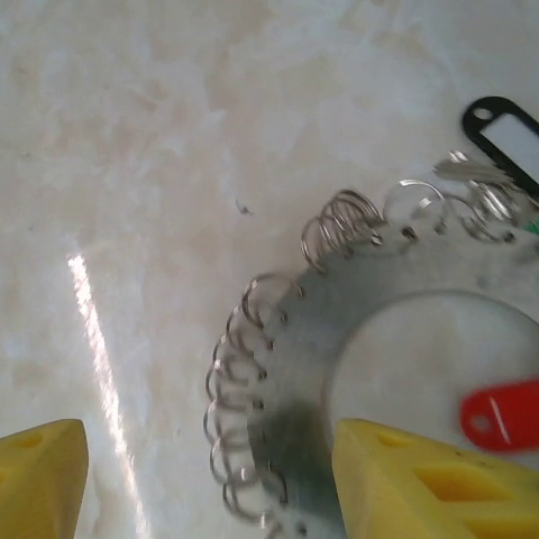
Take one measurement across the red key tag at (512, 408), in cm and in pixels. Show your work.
Physical size ≈ 2.1 cm
Opposite edges: (509, 384), (519, 450)
Size in the image = √((519 - 509)² + (450 - 384)²) = 67 px
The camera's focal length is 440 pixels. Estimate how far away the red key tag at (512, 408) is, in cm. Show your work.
Depth = focal length · physical size / size in the image = 440 · 2.1 / 67 = 13.8 cm
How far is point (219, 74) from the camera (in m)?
0.195
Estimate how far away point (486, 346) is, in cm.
15.7
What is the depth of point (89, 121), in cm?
20.4
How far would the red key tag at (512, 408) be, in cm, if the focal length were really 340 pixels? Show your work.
Depth = focal length · physical size / size in the image = 340 · 2.1 / 67 = 10.7 cm
